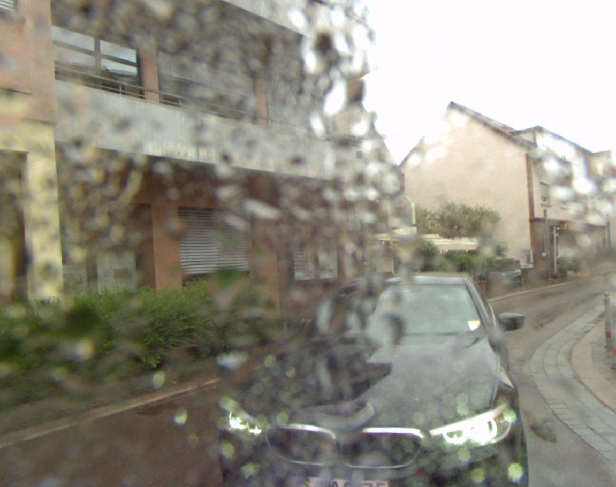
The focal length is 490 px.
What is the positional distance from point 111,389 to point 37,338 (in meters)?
1.36

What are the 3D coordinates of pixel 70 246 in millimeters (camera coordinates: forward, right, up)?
(9705, -4468, -92)

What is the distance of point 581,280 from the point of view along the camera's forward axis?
25975mm

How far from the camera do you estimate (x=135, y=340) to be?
6.58m

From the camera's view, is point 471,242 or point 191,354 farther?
point 471,242

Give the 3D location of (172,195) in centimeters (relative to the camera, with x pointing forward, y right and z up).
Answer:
(1121, -297, 105)

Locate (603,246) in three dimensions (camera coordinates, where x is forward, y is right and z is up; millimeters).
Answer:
(36018, 22957, -234)

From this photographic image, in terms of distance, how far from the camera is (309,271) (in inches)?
549

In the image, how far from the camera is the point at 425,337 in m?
4.68

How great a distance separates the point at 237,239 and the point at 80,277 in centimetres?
386

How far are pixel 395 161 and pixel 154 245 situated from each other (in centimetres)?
2327

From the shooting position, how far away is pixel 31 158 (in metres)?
6.84

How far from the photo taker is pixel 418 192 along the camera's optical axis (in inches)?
1252

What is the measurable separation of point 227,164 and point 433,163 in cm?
2311

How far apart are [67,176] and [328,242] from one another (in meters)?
7.20

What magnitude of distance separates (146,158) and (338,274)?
23.2ft

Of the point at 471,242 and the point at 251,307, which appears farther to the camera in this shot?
the point at 471,242

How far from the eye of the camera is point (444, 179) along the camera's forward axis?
3046cm

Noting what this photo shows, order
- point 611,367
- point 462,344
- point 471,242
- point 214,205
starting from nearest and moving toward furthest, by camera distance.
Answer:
point 462,344 → point 611,367 → point 214,205 → point 471,242

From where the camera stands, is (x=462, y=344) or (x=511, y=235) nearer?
(x=462, y=344)

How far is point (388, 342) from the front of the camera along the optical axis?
5.16 meters

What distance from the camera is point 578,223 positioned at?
31.3m

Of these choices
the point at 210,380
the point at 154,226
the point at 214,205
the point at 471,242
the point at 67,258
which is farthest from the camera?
the point at 471,242
